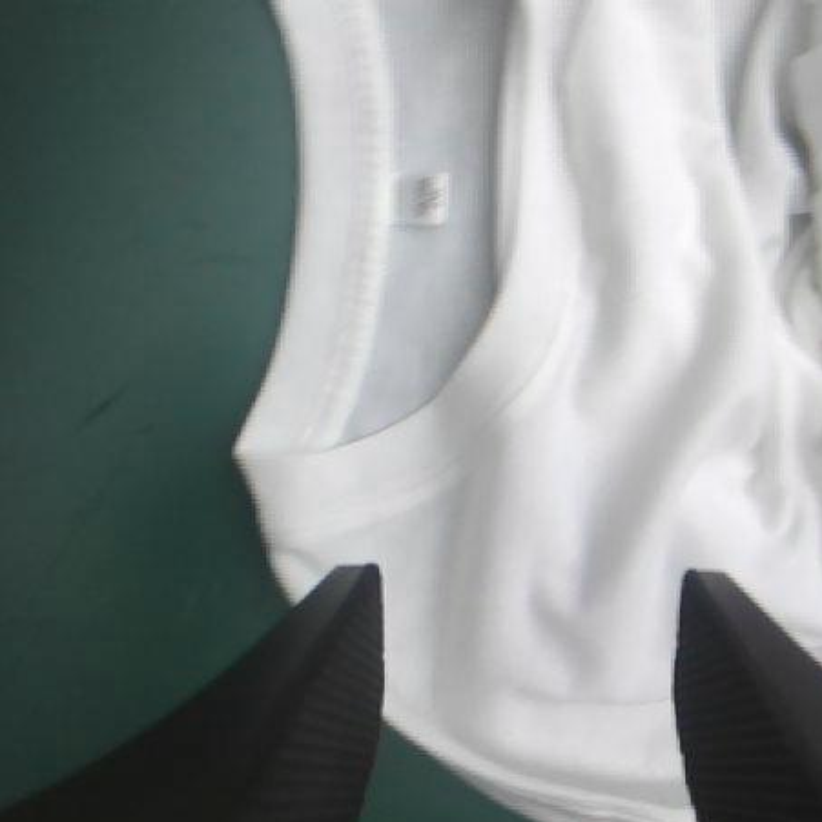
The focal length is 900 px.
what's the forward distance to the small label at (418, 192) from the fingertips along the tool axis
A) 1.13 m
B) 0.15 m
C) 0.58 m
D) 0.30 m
B)
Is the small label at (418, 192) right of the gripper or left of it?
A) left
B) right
A)
